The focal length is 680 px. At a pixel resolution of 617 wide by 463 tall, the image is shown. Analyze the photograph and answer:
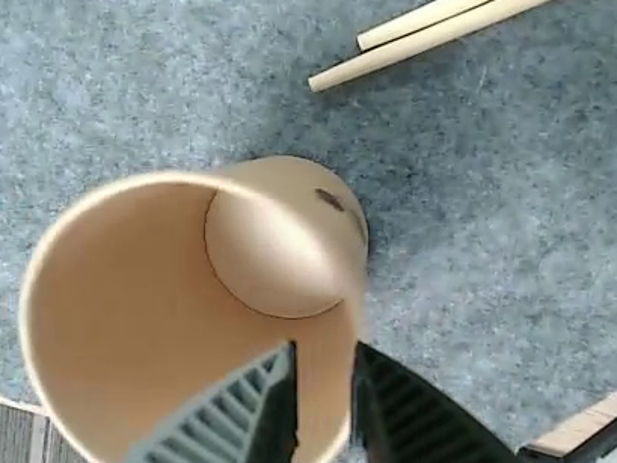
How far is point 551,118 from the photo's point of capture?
196 mm

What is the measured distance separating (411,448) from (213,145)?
13.9 cm

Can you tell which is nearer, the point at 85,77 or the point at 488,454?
the point at 488,454

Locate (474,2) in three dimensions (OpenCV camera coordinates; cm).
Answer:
(4.5, -6.2, 18.4)

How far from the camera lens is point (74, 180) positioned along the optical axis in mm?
223

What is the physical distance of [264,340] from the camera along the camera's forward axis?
214 mm

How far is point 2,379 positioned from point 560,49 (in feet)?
0.709

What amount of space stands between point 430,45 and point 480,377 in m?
0.112

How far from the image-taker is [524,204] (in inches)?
8.11

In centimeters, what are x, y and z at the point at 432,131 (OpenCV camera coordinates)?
(3.7, -3.0, 20.3)

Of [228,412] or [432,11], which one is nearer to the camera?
[228,412]

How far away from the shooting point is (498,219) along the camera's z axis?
20.9 centimetres

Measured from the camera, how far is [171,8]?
20.1 cm

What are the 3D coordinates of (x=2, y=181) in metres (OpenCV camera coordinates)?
(-0.096, -0.016, 0.225)

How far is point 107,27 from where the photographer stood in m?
0.204

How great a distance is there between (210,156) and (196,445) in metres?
0.131

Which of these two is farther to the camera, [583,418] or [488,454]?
[583,418]

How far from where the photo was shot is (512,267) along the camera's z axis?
21.5 cm

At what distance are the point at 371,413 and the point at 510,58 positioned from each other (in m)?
0.125

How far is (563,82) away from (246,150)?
9.6cm

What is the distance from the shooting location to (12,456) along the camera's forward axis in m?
1.154
